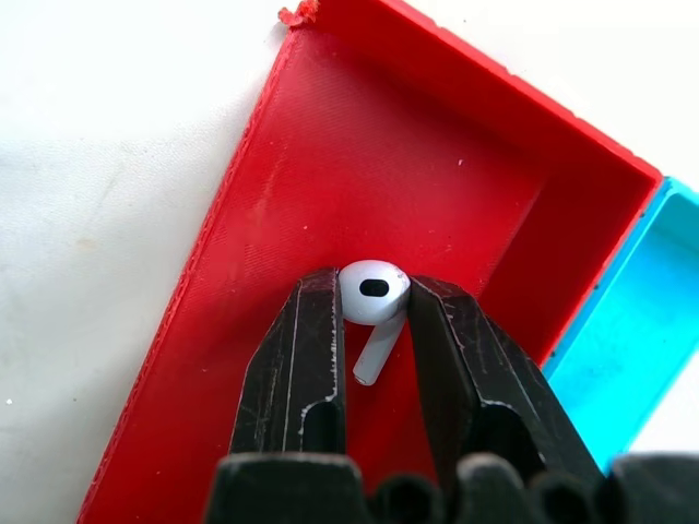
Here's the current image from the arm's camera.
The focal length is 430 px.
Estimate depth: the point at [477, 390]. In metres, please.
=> 0.062 metres
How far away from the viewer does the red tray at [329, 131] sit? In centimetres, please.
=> 9.5 centimetres
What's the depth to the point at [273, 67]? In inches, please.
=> 3.5 inches
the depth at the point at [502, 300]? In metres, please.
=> 0.106 metres
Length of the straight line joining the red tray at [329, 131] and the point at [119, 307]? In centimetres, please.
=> 6.2 centimetres
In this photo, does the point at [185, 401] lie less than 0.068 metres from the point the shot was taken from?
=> no
